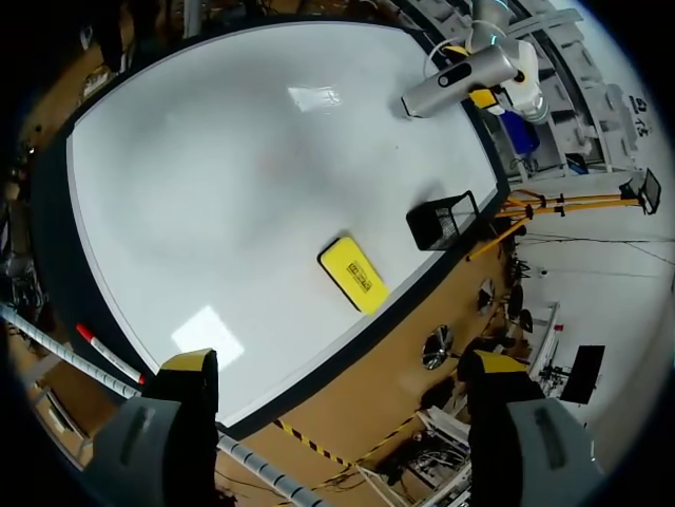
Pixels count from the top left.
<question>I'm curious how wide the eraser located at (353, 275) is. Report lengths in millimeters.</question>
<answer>54 millimeters.</answer>
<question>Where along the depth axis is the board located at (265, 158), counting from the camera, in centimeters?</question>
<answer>26.2 centimeters.</answer>
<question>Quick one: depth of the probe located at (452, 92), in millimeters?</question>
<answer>205 millimeters.</answer>
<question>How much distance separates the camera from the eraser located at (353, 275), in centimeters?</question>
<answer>29.2 centimeters.</answer>
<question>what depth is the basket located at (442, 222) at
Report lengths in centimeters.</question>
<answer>31.4 centimeters.</answer>
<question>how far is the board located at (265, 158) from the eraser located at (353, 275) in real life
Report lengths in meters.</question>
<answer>0.196 meters.</answer>
